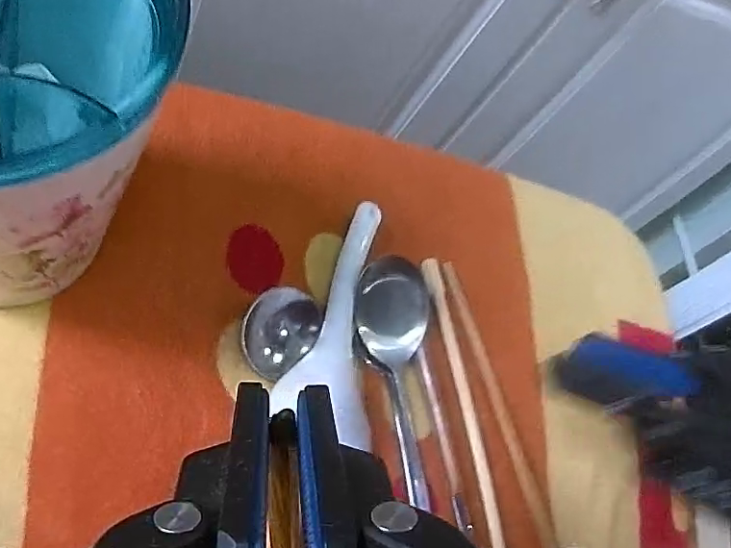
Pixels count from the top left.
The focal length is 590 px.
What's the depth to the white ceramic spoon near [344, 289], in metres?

About 0.274 metres.

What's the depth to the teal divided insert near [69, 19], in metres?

About 0.193 metres.

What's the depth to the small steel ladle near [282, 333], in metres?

About 0.248 metres.

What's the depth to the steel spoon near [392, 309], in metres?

About 0.274 metres.

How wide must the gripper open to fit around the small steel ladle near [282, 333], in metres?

About 0.040 metres.

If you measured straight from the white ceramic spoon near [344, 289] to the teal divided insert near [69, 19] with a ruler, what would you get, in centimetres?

About 16.8 centimetres.

